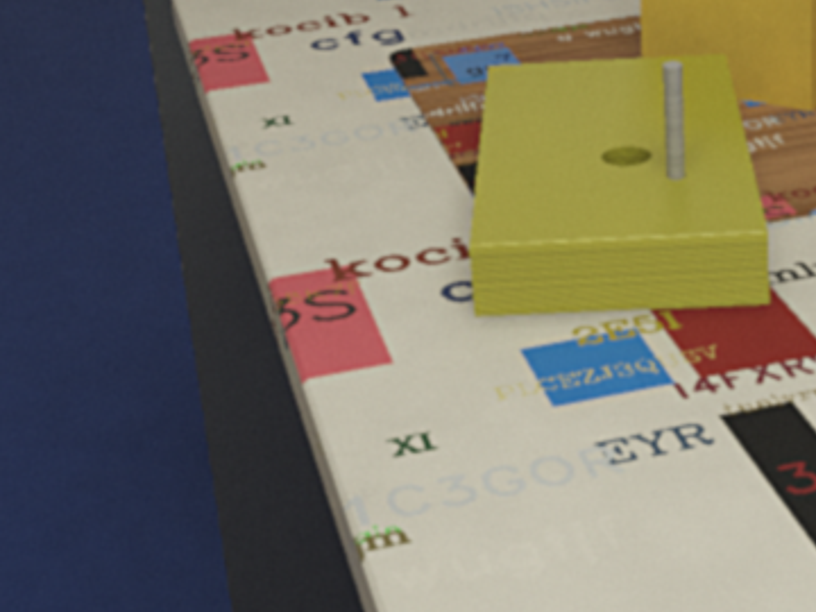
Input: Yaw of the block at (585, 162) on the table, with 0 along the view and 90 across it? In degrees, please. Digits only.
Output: 7
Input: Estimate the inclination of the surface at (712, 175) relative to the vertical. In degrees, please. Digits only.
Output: 90
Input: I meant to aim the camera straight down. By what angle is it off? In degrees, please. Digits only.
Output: 63
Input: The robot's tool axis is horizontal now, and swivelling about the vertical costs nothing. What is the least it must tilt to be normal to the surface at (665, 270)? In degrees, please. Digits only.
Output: 0
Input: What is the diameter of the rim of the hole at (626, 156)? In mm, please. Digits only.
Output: 22
